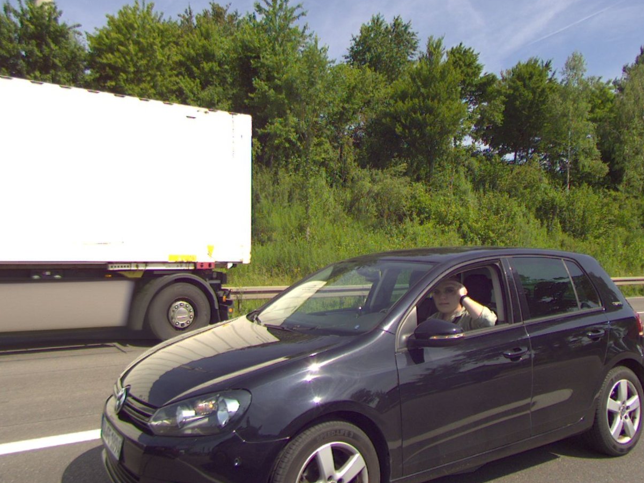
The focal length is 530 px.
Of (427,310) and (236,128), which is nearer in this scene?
(427,310)

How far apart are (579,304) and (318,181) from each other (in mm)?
26806

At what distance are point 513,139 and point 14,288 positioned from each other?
42634 mm

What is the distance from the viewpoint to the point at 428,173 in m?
32.7

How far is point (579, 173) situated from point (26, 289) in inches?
1760

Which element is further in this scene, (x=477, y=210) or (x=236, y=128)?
(x=477, y=210)

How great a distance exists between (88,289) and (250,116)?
408cm

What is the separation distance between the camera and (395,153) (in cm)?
3665

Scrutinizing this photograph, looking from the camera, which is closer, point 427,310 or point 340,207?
point 427,310

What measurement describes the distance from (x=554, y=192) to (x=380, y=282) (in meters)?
39.2

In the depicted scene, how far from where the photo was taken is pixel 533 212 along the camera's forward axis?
3544 centimetres

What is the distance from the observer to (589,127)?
123ft

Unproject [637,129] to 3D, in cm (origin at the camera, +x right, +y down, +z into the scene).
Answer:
(2458, -843, 4208)

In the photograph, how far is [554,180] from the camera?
4436 centimetres

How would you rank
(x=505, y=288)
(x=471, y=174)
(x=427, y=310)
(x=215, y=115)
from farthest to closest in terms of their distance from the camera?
1. (x=471, y=174)
2. (x=215, y=115)
3. (x=427, y=310)
4. (x=505, y=288)

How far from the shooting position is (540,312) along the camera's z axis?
11.6 feet

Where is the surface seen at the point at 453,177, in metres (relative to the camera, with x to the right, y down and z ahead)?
(8.99, -4.18, 36.37)

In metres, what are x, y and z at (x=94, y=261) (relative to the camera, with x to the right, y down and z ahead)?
(-3.90, 0.32, 8.93)

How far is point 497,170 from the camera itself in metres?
37.1

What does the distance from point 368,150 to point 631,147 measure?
24112mm

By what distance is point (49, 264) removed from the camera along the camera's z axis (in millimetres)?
8625

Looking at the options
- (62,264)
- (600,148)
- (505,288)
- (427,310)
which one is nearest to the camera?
(505,288)

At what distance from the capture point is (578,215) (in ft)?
116
